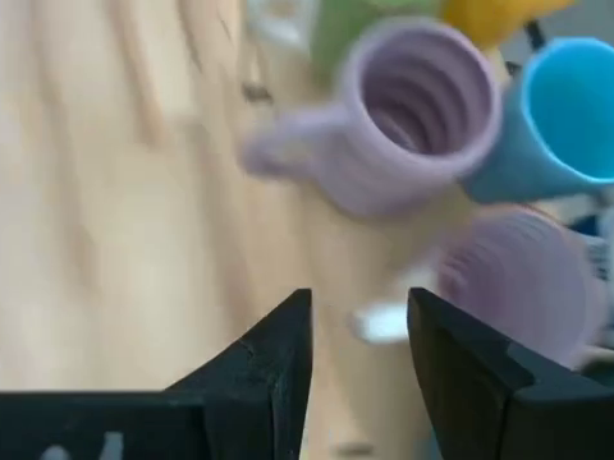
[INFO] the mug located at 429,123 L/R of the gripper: right
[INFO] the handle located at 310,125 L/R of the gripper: left
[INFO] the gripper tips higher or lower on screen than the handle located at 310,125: lower
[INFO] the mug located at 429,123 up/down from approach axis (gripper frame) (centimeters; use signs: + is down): -3
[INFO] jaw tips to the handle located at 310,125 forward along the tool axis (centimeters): 11
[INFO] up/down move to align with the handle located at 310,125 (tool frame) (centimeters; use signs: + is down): -3
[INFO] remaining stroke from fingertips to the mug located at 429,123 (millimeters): 151
